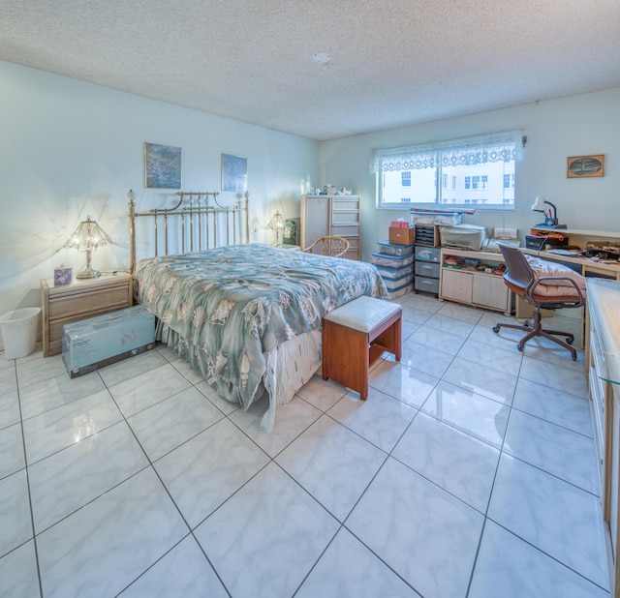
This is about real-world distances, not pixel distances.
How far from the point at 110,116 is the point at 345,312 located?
310 cm

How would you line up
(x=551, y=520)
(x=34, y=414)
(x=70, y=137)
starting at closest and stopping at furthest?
(x=551, y=520) → (x=34, y=414) → (x=70, y=137)

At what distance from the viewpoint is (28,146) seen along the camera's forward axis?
8.57 feet

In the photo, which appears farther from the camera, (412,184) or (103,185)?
(412,184)

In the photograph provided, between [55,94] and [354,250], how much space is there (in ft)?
13.4

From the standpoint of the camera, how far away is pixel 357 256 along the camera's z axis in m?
5.36

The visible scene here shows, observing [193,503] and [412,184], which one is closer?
[193,503]

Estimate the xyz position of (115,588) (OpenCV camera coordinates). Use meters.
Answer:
(-0.66, 0.99, 1.03)

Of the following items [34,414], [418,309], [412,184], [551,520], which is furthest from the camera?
[412,184]

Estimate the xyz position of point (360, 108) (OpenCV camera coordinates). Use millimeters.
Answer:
(616, -2304, 3654)

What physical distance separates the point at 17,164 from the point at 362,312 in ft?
10.4

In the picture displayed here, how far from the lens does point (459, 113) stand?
3832mm

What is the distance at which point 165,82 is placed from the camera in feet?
9.45

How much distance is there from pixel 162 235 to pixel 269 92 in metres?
1.98

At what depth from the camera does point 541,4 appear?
178cm

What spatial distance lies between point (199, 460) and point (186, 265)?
1.77 metres

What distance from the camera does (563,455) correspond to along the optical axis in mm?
1555

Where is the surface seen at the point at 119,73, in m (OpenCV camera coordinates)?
(-1.69, -2.01, 2.68)

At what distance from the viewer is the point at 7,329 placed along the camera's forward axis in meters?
2.48

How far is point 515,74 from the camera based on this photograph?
271cm

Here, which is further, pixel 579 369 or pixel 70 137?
pixel 70 137

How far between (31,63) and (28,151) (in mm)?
693

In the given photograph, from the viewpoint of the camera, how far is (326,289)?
226 centimetres
